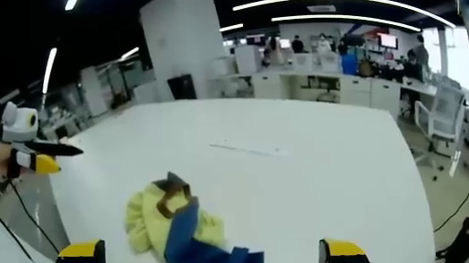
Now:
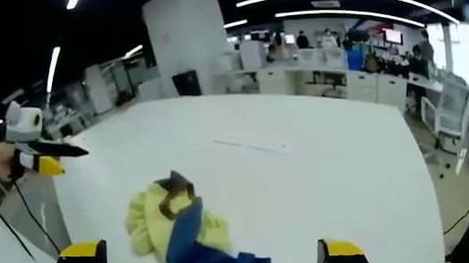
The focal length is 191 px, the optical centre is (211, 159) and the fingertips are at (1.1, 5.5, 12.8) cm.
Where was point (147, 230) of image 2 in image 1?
[145, 228]
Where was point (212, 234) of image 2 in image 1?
[208, 232]
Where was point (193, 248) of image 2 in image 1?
[190, 245]
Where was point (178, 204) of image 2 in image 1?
[175, 204]
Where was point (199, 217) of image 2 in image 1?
[196, 216]
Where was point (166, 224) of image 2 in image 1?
[163, 223]
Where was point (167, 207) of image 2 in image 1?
[164, 206]
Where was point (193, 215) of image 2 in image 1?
[189, 214]
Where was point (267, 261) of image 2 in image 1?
[261, 255]
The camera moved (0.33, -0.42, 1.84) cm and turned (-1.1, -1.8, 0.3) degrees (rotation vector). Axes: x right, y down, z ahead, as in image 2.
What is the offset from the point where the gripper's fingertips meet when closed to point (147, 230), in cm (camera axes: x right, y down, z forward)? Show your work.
Same point in image 1: (145, 228)
Lens distortion: small
Without the rotation = (145, 228) rotated by (1.1, 1.8, -0.3) degrees = (152, 224)
Disparity in y = 224 − 230 = -6 px, too small to triangulate
Estimated depth ≈ 34.2 cm
Right of the camera ≈ -12.5 cm
Down from the camera ≈ 14.0 cm
From the fingertips = (right, down, depth) − fingertips = (-12.5, 14.0, 34.2) − (1.1, 5.5, 12.8) = (-13.6, 8.5, 21.4) cm
Between the fingers? no
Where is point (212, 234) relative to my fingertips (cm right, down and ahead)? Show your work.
Same point in image 1: (208, 232)
Lens distortion: small
Without the rotation = (208, 232) rotated by (1.1, 1.8, -0.3) degrees = (214, 228)
Disparity in y = 228 − 234 = -6 px, too small to triangulate
Estimated depth ≈ 29.6 cm
Right of the camera ≈ 0.3 cm
Down from the camera ≈ 12.4 cm
From the fingertips = (right, down, depth) − fingertips = (0.3, 12.4, 29.6) − (1.1, 5.5, 12.8) = (-0.8, 6.9, 16.8) cm
Between the fingers? no
